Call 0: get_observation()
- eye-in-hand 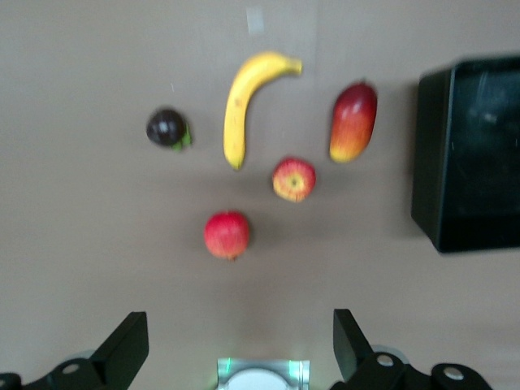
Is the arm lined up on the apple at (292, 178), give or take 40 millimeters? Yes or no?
No.
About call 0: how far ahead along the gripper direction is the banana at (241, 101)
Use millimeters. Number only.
323
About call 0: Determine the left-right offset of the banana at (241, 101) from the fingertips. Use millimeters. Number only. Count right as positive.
-21
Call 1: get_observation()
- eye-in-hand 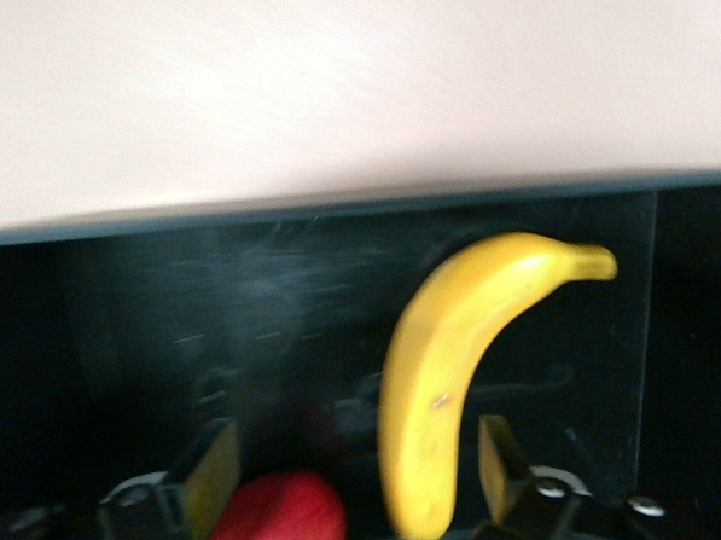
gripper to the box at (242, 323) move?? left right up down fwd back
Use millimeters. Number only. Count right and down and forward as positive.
(-66, -20, 79)
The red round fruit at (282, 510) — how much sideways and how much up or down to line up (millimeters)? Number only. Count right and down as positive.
(-43, 68)
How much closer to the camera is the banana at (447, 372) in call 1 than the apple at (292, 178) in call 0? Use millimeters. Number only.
261
